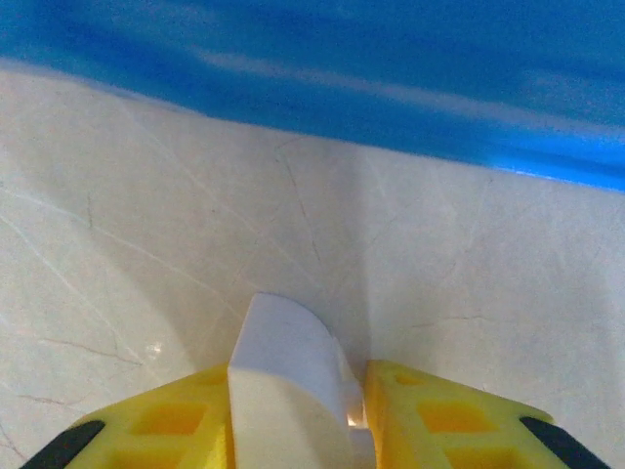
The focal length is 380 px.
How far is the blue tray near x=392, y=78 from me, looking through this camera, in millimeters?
78 mm
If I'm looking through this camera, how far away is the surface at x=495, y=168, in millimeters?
82 mm
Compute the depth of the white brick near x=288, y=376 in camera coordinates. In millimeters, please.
63 mm
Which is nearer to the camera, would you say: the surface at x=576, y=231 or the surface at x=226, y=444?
the surface at x=226, y=444
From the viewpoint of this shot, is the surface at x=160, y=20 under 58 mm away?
nope
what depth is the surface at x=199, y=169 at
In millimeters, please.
82 mm
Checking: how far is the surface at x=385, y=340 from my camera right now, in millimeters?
91 mm
